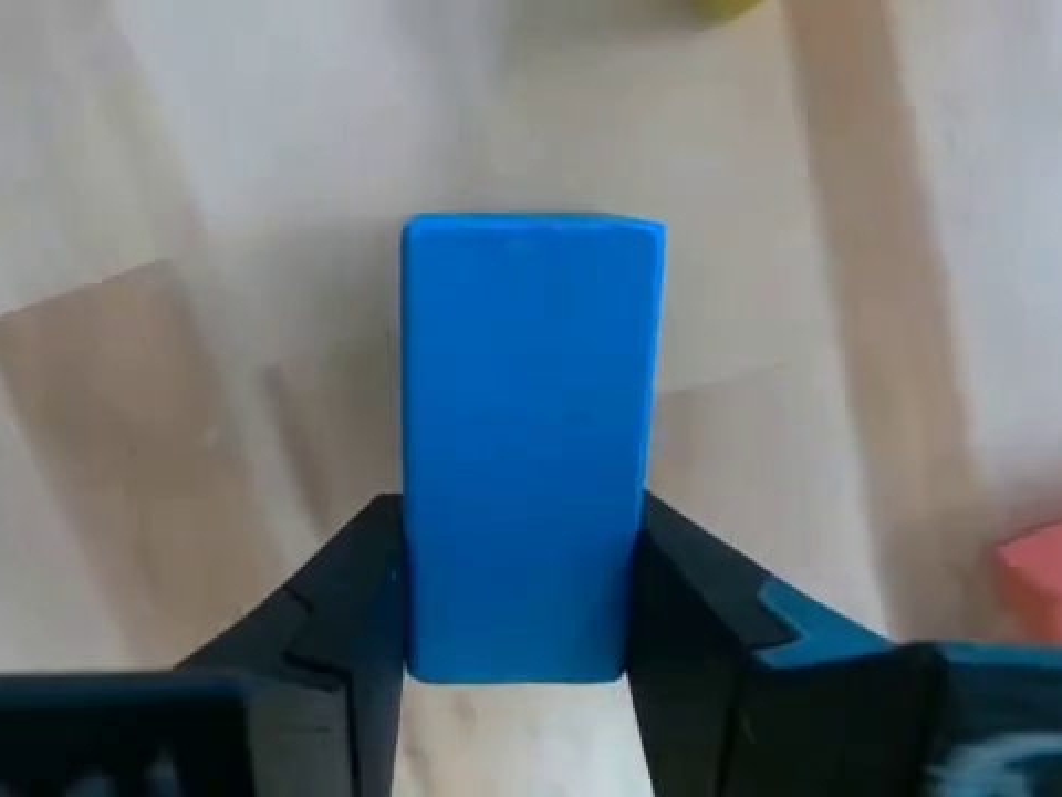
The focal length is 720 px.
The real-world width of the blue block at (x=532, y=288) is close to 1.1 inches.
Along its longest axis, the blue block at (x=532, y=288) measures 2.3 inches.
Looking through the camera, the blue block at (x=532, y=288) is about 3.2 inches away.
